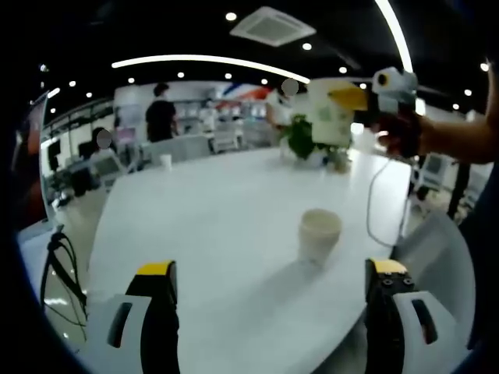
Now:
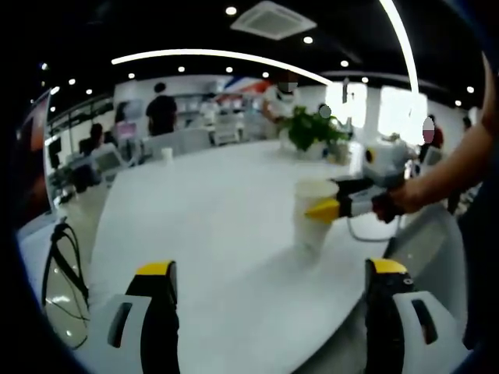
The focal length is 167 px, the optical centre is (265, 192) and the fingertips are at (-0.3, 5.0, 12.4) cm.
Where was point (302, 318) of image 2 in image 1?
[308, 329]
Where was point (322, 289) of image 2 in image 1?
[327, 300]
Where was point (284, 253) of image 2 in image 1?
[288, 265]
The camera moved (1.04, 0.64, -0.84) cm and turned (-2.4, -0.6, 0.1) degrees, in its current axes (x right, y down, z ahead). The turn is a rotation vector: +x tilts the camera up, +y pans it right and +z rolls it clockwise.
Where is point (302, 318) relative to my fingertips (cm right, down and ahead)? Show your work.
Match in image 1: (308, 329)
Lens distortion: too large to triangulate
Estimated depth ≈ 20.0 cm
Right of the camera ≈ 5.8 cm
Down from the camera ≈ 19.7 cm
From the fingertips = (right, down, depth) − fingertips = (5.8, 19.7, 20.0) − (-0.3, 5.0, 12.4) = (6.1, 14.7, 7.6) cm
Would the fingertips close on that exact spot? no
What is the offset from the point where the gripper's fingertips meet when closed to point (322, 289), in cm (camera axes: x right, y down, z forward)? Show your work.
Match in image 1: (327, 300)
Lens distortion: too large to triangulate
Estimated depth ≈ 24.7 cm
Right of the camera ≈ 10.1 cm
Down from the camera ≈ 17.3 cm
From the fingertips = (right, down, depth) − fingertips = (10.1, 17.3, 24.7) − (-0.3, 5.0, 12.4) = (10.4, 12.3, 12.3) cm
Would the fingertips close on that exact spot? no
